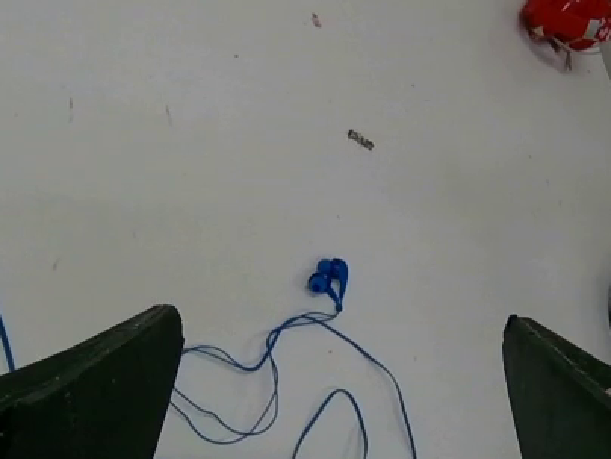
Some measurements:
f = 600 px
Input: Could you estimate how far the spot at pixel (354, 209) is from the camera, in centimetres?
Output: 49.4
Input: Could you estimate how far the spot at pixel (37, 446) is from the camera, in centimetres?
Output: 9.0
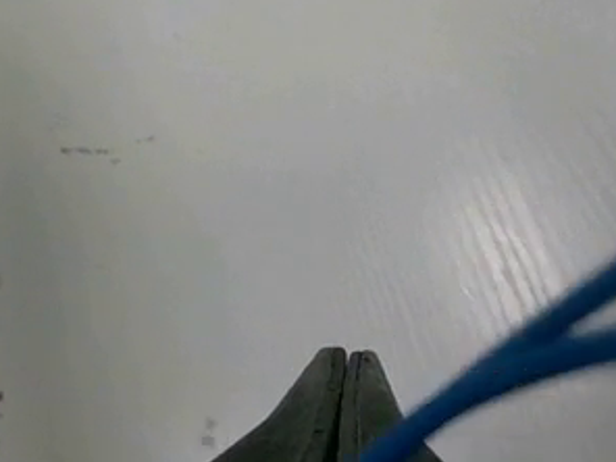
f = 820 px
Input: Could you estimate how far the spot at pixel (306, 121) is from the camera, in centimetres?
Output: 29.3
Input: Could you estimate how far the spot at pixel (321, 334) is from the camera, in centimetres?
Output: 25.4
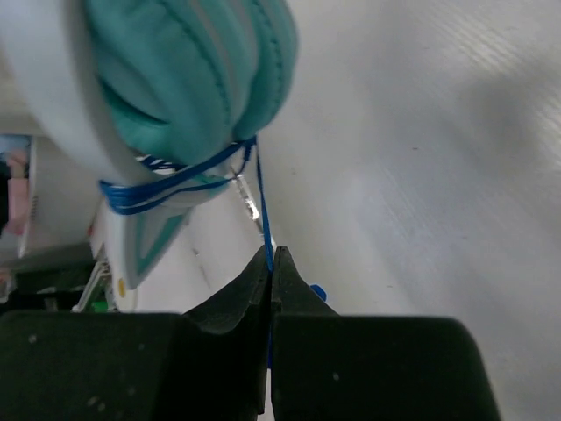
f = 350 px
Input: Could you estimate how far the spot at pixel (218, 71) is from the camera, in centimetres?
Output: 12.2
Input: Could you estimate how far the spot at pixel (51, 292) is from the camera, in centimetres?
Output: 220.2
